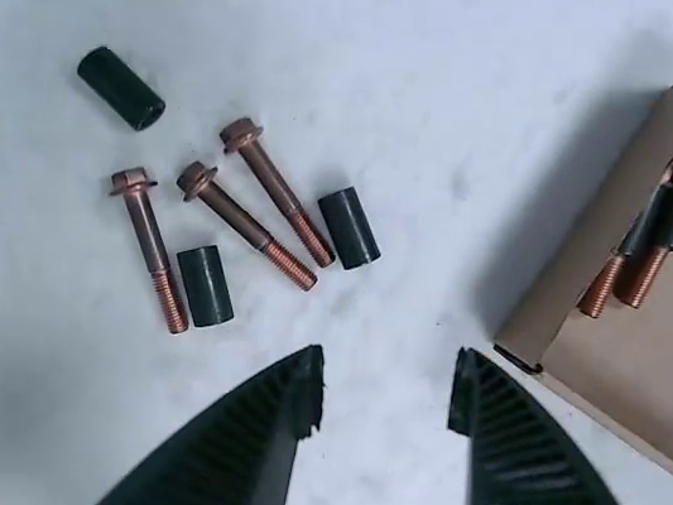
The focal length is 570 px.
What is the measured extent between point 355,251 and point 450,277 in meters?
0.046

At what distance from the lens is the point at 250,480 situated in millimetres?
89

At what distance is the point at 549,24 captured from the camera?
24.5cm

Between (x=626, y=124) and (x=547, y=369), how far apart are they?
111 millimetres

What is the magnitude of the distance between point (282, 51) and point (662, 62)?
16.3 cm

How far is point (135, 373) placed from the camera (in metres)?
0.255

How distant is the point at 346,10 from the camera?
247mm

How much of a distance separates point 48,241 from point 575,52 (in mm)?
241

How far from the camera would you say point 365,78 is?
24.9 cm

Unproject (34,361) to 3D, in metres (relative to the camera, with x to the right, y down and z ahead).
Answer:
(-0.133, 0.048, 0.255)

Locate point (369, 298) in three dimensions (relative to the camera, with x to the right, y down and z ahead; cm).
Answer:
(1.5, 2.0, 25.3)

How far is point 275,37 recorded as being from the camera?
0.248 m

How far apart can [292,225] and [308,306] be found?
0.037 meters

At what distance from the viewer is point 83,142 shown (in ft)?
0.821

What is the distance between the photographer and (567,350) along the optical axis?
0.250 meters

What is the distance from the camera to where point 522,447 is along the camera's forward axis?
0.307 ft

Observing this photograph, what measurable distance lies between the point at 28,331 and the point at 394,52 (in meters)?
0.201

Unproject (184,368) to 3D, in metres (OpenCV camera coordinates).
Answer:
(-0.068, 0.052, 0.256)
